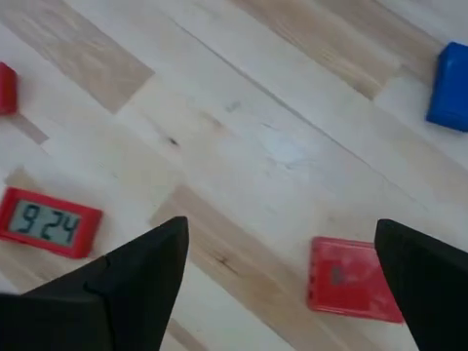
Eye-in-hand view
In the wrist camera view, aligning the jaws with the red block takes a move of 4.9cm to the right and 6.9cm down.
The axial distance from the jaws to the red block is 6.2cm.
